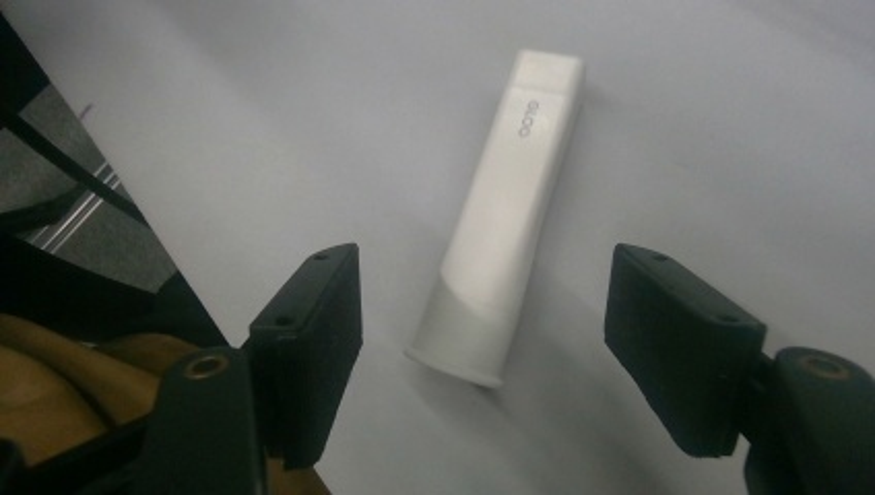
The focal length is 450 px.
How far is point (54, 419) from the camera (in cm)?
16.2
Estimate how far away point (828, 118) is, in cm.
11.8
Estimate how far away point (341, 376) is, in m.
0.085
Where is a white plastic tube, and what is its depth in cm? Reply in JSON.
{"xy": [463, 339], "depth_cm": 10.7}
